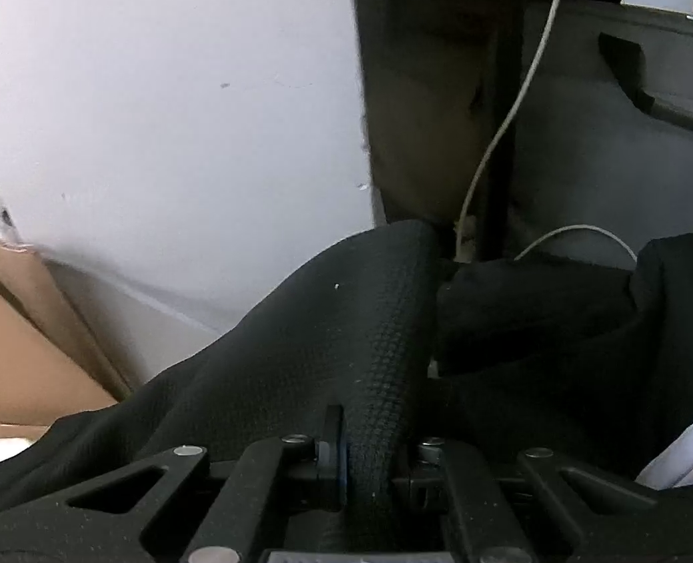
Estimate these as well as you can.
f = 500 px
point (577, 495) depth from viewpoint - 66 millimetres.
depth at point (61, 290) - 295 millimetres.
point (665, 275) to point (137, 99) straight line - 350 millimetres.
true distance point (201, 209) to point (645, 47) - 391 millimetres.
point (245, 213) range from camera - 281 millimetres.
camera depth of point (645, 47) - 346 millimetres.
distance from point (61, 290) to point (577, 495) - 324 millimetres.
